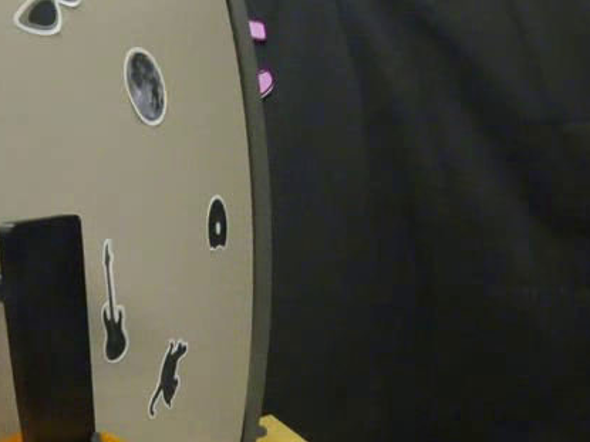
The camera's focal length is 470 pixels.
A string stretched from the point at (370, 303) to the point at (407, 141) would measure 18.8 in.
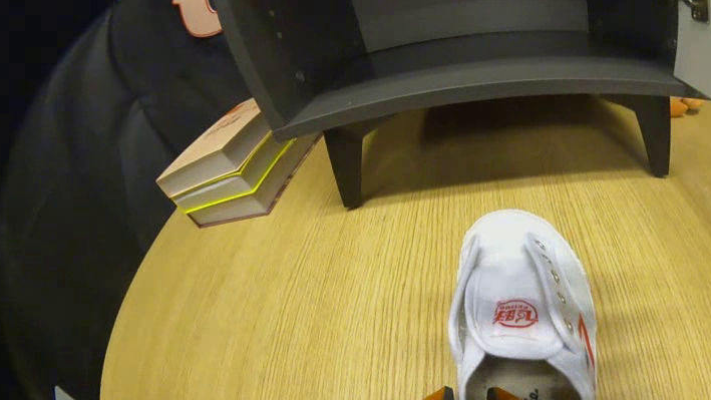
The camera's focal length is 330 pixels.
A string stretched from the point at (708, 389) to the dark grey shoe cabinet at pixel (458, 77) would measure 11.9 in.
